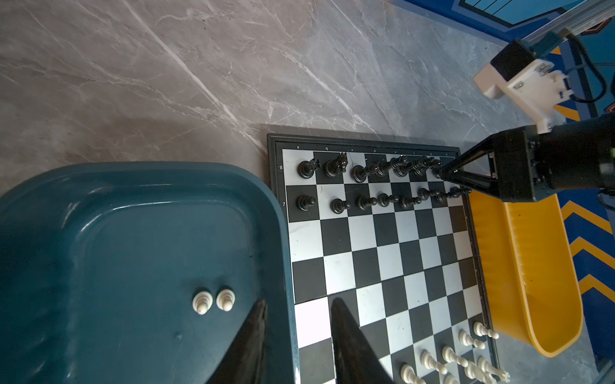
If this photo were mirrored horizontally, on which side of the gripper would the white pawn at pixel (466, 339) appear, left or right?
Left.
Would swinging the camera right bring the white pawn closer to the middle of the image?
Yes.
